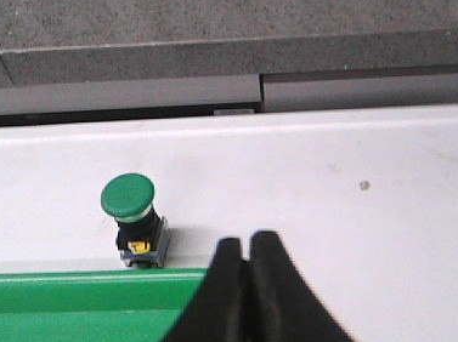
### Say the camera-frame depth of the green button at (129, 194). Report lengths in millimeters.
415 millimeters.

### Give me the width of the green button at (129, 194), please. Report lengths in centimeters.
4 centimeters.

